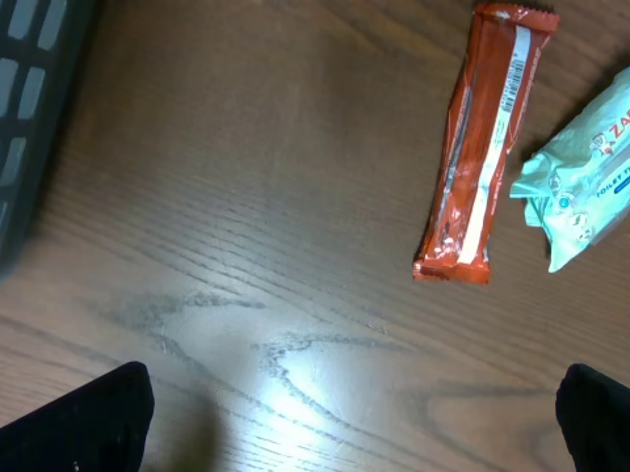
Can you tell if the surface at (418, 83) is closer to the camera than the surface at (404, 434)? (Y/N) Answer: Y.
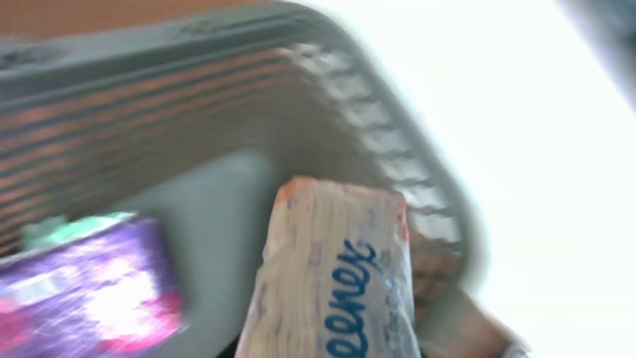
Can you tell if the surface at (184, 305) is closer to the camera than the surface at (470, 138)? (Y/N) Answer: Y.
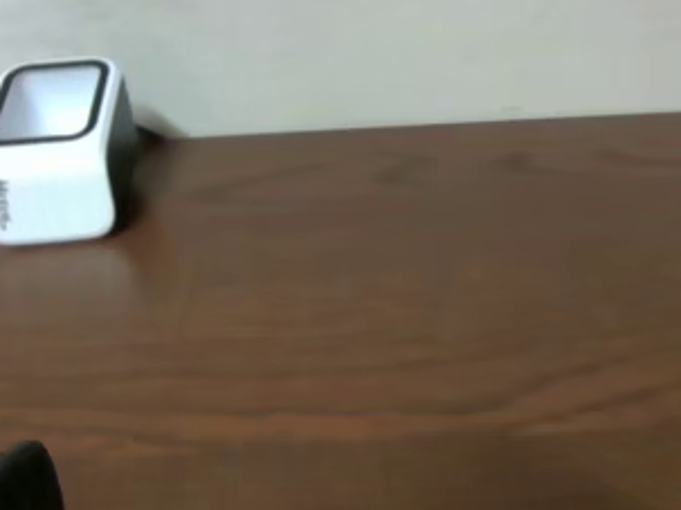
Can you tell if the surface at (340, 93) is closer to the camera than the surface at (380, 322)? (Y/N) Answer: N.
